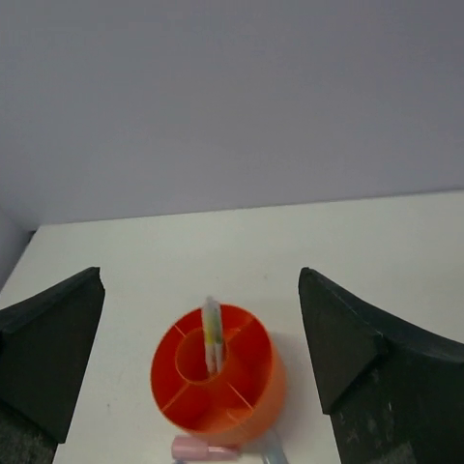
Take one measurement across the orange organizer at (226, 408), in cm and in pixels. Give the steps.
True span: about 15.9 cm
Opposite edges: (171, 327), (269, 426)
Span in pixels = sqrt((269 - 171)^2 + (426 - 327)^2) = 139 px
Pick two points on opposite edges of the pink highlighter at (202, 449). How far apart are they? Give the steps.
True span: about 7.8 cm
Opposite edges: (171, 449), (234, 449)
Span in pixels = 234 - 171 = 63 px
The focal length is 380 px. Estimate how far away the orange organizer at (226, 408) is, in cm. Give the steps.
Depth = focal length * true span / span in pixels = 380 * 15.9 / 139 = 43.5 cm
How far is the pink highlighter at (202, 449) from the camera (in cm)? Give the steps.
Depth = focal length * true span / span in pixels = 380 * 7.8 / 63 = 47.0 cm
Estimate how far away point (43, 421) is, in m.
0.099
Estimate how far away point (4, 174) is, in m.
0.760
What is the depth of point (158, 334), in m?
0.585
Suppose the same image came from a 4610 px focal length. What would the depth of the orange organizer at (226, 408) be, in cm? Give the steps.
Depth = focal length * true span / span in pixels = 4610 * 15.9 / 139 = 527.3 cm
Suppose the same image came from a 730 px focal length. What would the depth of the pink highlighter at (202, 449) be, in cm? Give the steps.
Depth = focal length * true span / span in pixels = 730 * 7.8 / 63 = 90.4 cm
